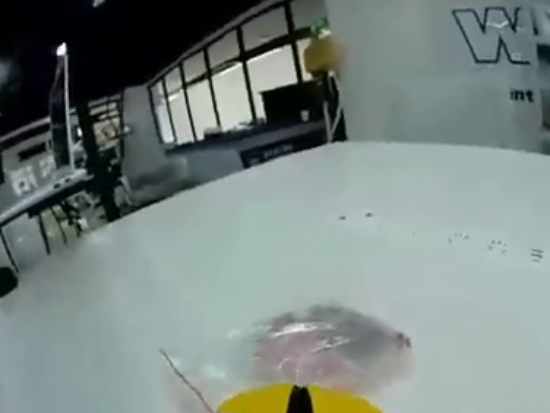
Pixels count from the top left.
real distance the spot at (318, 350) to the spot at (59, 390) = 8 in
range delta the spot at (262, 242) minus the spot at (59, 390) = 8 in
depth of the spot at (316, 286) = 10 in
range to the spot at (211, 141) = 102 in
range to the spot at (268, 65) = 157 in
more distant: the spot at (376, 18) or the spot at (318, 350) = the spot at (376, 18)
